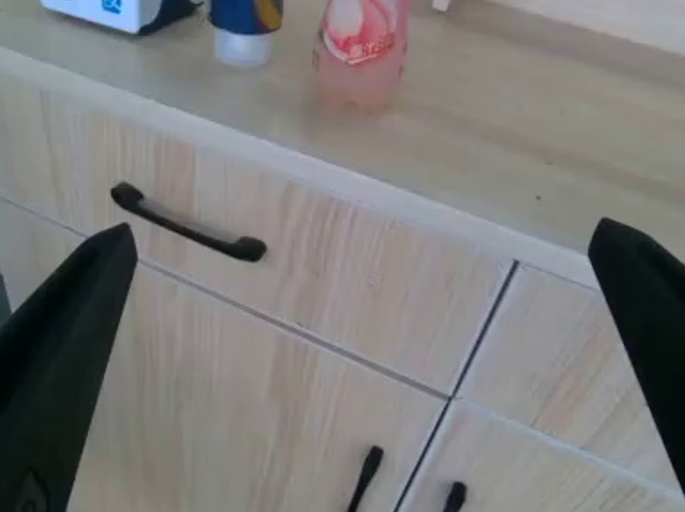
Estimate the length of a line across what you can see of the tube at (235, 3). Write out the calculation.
Actual size ~ 5.4 cm
Opposite edges: (208, 2), (281, 5)
Size in pixels = sqrt((281 - 208)**2 + (5 - 2)**2) = 73 px
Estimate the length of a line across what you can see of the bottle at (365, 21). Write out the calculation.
Actual size ~ 5.7 cm
Opposite edges: (323, 14), (408, 29)
Size in pixels = sqrt((408 - 323)**2 + (29 - 14)**2) = 86 px
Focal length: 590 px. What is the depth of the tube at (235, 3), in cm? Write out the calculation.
Depth = focal length * actual size / size in pixels = 590 * 5.4 / 73 = 43.6 cm
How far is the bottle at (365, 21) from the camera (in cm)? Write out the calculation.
Depth = focal length * actual size / size in pixels = 590 * 5.7 / 86 = 39.1 cm
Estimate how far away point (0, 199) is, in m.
0.531
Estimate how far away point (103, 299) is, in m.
0.103
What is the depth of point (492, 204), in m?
0.352
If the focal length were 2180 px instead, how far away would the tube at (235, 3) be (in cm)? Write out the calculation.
Depth = focal length * actual size / size in pixels = 2180 * 5.4 / 73 = 161.3 cm
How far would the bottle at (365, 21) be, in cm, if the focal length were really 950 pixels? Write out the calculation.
Depth = focal length * actual size / size in pixels = 950 * 5.7 / 86 = 63.0 cm
